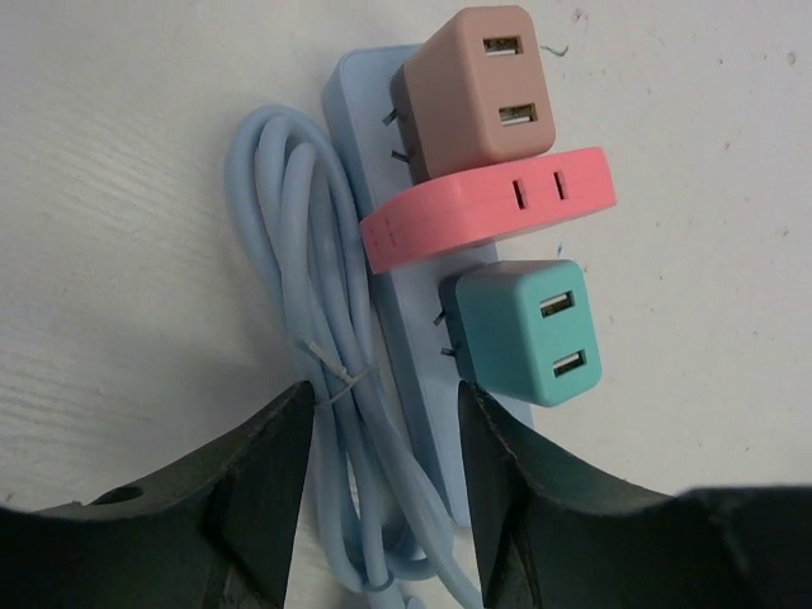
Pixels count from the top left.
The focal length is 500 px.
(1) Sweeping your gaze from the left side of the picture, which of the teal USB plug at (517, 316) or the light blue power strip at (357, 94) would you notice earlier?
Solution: The light blue power strip.
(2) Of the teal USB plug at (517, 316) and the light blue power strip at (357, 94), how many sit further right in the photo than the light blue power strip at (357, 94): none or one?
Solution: One.
